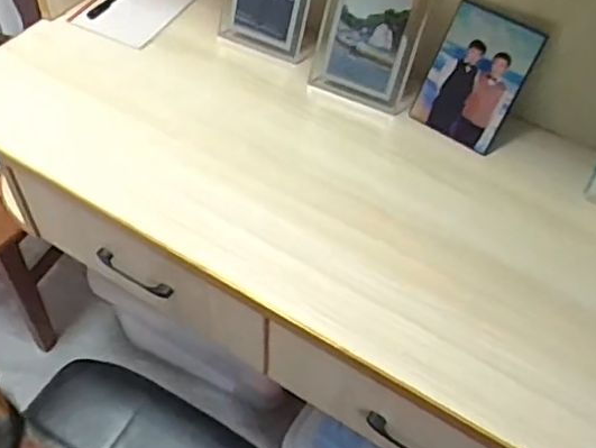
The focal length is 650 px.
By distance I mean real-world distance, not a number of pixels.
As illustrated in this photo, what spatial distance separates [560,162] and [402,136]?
228 millimetres

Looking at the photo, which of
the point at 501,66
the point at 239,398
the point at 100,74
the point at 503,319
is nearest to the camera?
the point at 503,319

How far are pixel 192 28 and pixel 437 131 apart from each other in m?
0.443

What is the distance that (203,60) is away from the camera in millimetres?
1061

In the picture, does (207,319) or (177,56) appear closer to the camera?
(207,319)

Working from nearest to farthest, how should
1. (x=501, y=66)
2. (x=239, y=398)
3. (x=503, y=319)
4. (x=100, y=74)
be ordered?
(x=503, y=319)
(x=501, y=66)
(x=100, y=74)
(x=239, y=398)

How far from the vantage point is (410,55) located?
93.5 centimetres

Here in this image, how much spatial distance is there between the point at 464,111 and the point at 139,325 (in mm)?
924

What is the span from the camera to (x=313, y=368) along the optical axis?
2.704ft

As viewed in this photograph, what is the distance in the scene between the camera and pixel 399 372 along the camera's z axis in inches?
28.92

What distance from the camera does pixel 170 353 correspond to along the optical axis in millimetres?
1514

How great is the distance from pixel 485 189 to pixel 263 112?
0.352 meters

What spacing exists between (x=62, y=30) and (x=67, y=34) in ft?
0.043

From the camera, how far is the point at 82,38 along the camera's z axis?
3.475 feet

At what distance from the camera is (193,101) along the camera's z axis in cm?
102.4

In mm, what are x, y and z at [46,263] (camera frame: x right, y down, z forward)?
(-538, 84, 1393)

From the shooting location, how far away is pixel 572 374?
2.339 feet

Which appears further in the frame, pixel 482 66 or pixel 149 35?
pixel 149 35

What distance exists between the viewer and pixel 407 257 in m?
0.801

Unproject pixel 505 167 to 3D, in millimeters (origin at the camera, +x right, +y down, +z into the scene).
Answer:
(290, -78, 911)

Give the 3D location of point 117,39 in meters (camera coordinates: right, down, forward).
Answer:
(-0.296, -0.302, 1.066)

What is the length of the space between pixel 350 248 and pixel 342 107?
258mm
